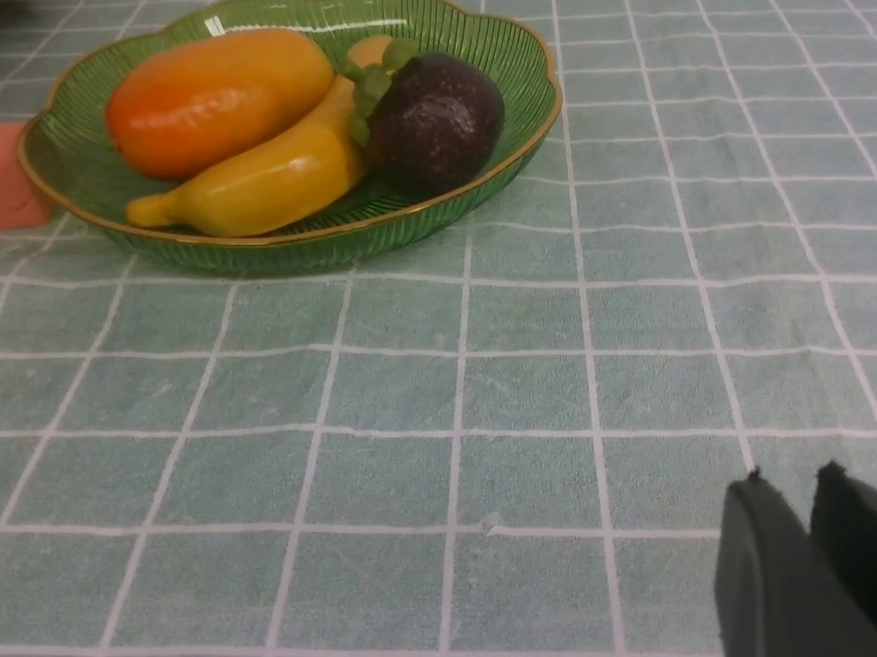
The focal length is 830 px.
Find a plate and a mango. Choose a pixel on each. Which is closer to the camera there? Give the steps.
Plate: at (294, 247), depth ≈ 32.1 cm
Mango: at (216, 97), depth ≈ 36.6 cm
Depths: 32.1 < 36.6
Closer to the camera: plate
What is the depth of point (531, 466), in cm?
27.5
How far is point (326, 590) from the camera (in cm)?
24.5
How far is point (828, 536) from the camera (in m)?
0.098
